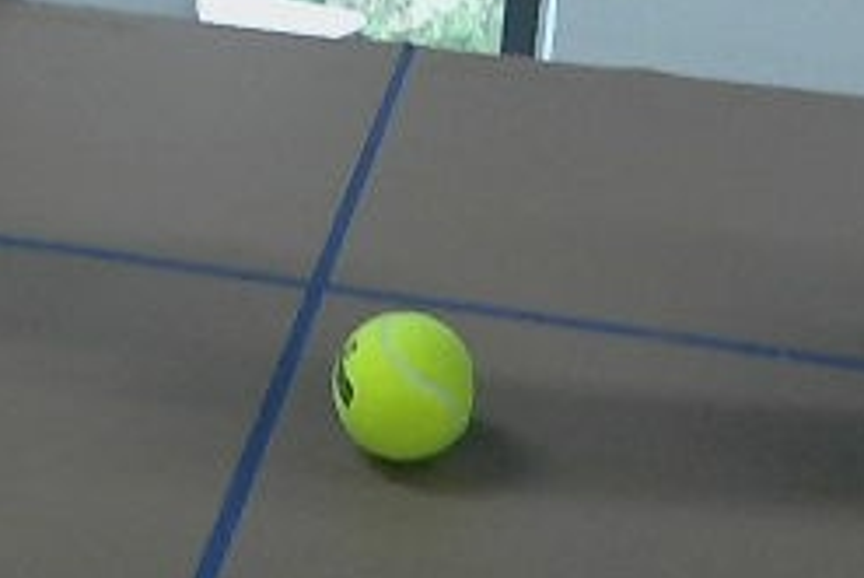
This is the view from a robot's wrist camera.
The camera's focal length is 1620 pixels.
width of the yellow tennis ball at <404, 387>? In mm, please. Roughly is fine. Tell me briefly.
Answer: Looks like 71 mm.
